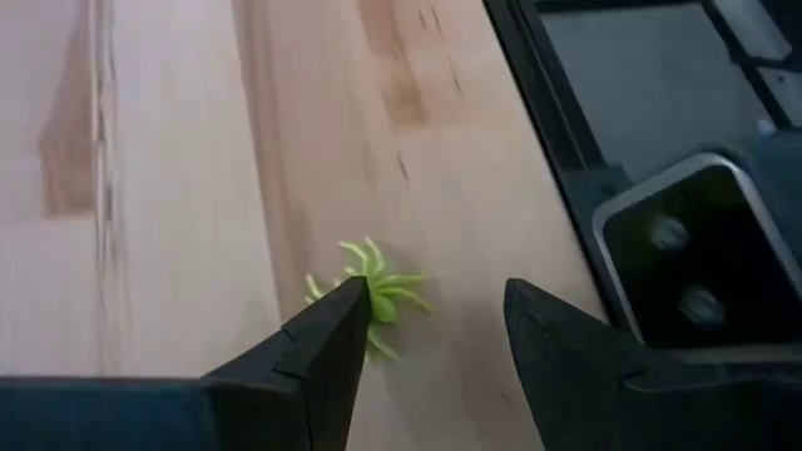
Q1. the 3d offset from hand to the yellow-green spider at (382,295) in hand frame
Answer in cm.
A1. 1.6 centimetres left, 0.1 centimetres up, 0.2 centimetres forward

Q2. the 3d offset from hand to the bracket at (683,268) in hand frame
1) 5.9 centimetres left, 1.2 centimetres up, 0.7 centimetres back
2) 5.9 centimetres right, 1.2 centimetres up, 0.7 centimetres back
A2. 2)

